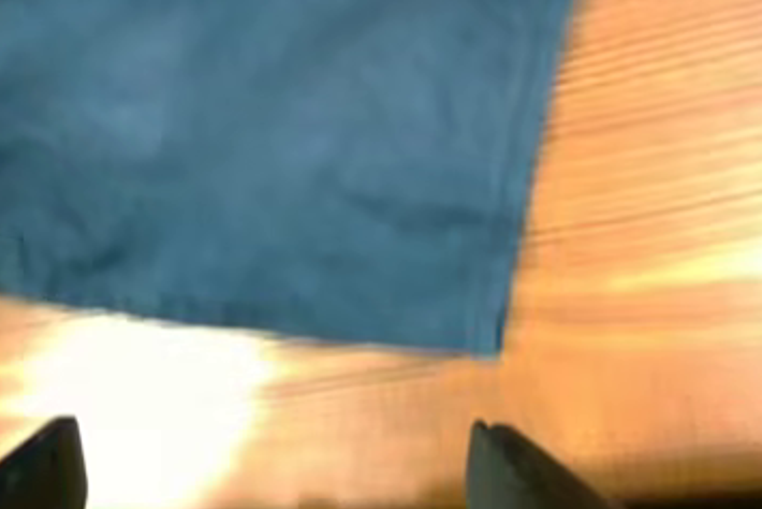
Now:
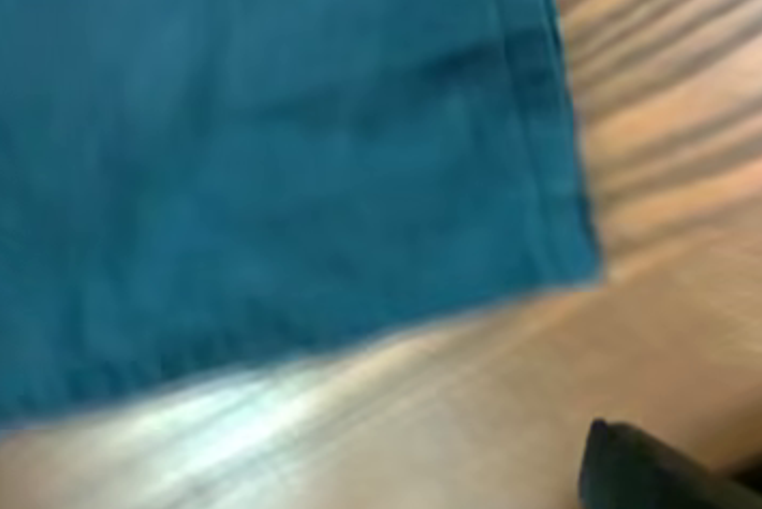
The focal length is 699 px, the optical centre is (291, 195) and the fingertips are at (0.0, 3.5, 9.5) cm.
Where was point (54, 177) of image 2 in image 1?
[215, 180]
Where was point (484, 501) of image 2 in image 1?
[374, 470]
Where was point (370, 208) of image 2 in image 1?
[384, 270]
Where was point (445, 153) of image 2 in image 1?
[437, 259]
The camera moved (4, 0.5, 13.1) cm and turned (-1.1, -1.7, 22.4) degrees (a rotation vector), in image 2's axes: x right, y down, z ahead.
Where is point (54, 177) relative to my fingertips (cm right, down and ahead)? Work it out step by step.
Same point in image 1: (215, 180)
Lens distortion: small
With the camera's turn undone = (215, 180) rotated by (1.1, 1.7, -22.4) degrees = (233, 193)
Disparity in x = 233 - 54 = 179 px
Pixels from centre = 233 - 291 = -58 px
Depth = (focal length × move right - pixels from centre × move ahead) / disparity = (699 × 4 - (-58) × 13.1) / 179 = (2796 - (-759.8)) / 179 = 3555.8 / 179 = 19.9 cm
Right of the camera = (x - centre x) × depth / focal length = (54 - 291) × 19.9 / 699 = -6.7 cm
Down from the camera = (y - centre y) × depth / focal length = (177 - 195) × 19.9 / 699 = -0.5 cm
Offset = (right, down, depth) - fingertips = (-6.7, -0.5, 19.9) - (0.0, 3.5, 9.5) = (-6.7, -4.0, 10.4) cm
Between the fingers? no
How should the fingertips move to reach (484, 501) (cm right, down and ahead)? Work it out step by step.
Same point in image 1: (374, 470)
Lens distortion: small
With the camera's turn undone = (374, 470) rotated by (1.1, 1.7, -22.4) degrees = (490, 400)
Disparity in y = 400 - 501 = -101 px
Pixels from centre = 400 - 195 = 205 px
Depth = (focal length × move down - pixels from centre × move ahead) / disparity = (699 × 0.5 - 205 × 13.1) / (-101) = (349.5 - 2685.5) / (-101) = -2336 / (-101) = 23.1 cm
Right of the camera = (x - centre x) × depth / focal length = (484 - 291) × 23.1 / 699 = 6.4 cm
Down from the camera = (y - centre y) × depth / focal length = (501 - 195) × 23.1 / 699 = 10.1 cm
Offset = (right, down, depth) - fingertips = (6.4, 10.1, 23.1) - (0.0, 3.5, 9.5) = (6.4, 6.6, 13.6) cm
Between the fingers? no
